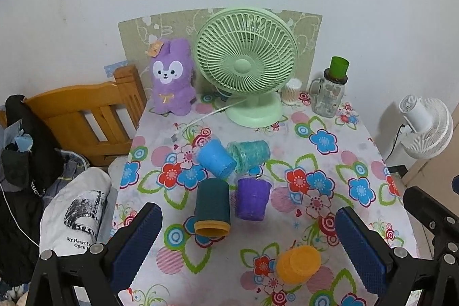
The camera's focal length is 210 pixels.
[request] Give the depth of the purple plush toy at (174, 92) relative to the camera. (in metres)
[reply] It's roughly 0.543 metres from the lens.
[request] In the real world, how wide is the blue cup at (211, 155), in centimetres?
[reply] That'd be about 5.7 centimetres.
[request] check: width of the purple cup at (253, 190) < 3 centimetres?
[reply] no
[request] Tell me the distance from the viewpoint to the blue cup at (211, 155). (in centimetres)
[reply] It's 43.8 centimetres away.
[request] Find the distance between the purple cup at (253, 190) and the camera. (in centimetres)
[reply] That's 38.1 centimetres.
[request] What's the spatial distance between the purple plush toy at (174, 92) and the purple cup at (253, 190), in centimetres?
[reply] Just about 35.4 centimetres.
